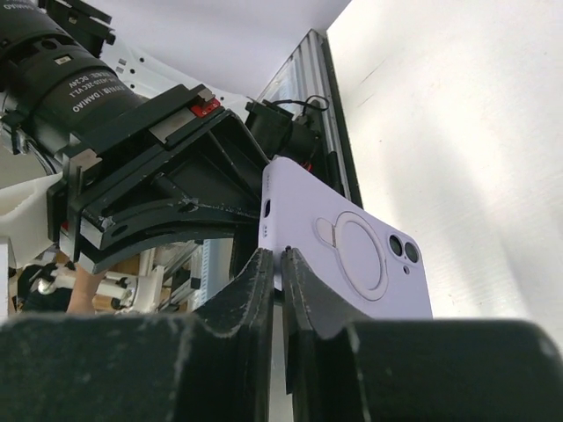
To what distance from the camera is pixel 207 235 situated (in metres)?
0.20

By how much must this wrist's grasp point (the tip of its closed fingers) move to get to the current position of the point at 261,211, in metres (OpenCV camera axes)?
(-0.010, -0.019, 0.037)

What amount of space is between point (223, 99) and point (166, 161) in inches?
15.54

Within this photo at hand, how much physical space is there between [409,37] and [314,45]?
273 millimetres

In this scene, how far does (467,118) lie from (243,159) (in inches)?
10.89

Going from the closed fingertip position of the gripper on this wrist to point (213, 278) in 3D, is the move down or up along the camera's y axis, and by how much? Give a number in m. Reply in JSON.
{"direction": "down", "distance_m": 0.133}

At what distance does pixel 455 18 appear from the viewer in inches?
16.09

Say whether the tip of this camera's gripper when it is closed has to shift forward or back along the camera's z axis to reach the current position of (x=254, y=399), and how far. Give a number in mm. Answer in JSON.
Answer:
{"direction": "back", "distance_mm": 83}

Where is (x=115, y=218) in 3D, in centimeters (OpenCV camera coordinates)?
(-6.7, 0.2, 13.7)

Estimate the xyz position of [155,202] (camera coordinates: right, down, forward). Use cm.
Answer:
(-5.7, -0.5, 15.2)

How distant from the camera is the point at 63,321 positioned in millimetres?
33

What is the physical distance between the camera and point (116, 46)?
42.6cm

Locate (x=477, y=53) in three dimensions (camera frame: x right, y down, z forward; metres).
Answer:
(0.213, -0.176, 0.371)

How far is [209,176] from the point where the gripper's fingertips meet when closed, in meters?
0.07

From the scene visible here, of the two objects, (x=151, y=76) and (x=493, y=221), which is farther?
(x=151, y=76)

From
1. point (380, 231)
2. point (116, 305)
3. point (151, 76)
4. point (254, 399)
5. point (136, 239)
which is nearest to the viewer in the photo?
point (254, 399)

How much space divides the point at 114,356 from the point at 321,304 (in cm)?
5.8

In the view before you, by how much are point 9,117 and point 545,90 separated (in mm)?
394

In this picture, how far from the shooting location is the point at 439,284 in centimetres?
33.4

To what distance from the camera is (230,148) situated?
0.20 meters

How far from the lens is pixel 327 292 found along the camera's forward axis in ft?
0.30

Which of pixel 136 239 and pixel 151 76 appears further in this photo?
pixel 151 76

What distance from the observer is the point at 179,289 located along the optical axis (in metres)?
0.90

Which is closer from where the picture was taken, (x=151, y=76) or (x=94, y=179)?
(x=94, y=179)

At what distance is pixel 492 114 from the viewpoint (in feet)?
1.10

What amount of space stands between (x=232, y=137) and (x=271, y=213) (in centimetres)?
5.5

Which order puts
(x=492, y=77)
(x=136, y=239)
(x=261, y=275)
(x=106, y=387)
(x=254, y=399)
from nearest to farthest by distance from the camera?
(x=106, y=387)
(x=254, y=399)
(x=261, y=275)
(x=136, y=239)
(x=492, y=77)
